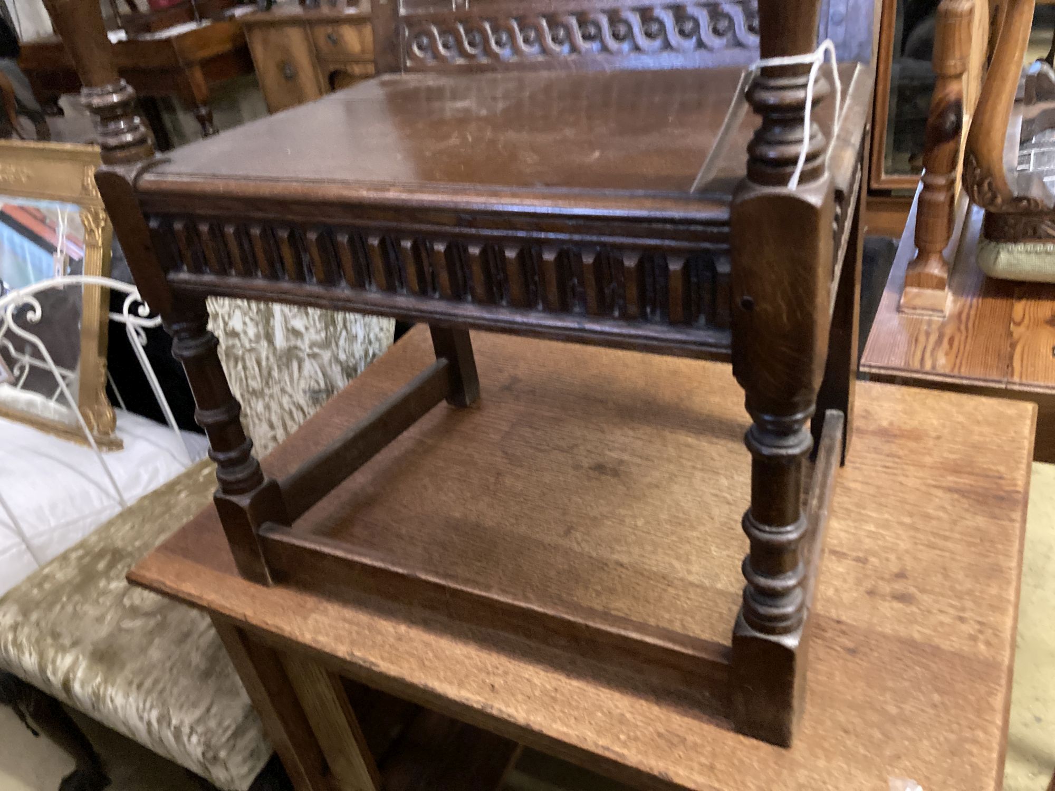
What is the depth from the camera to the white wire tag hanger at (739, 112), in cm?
47.1
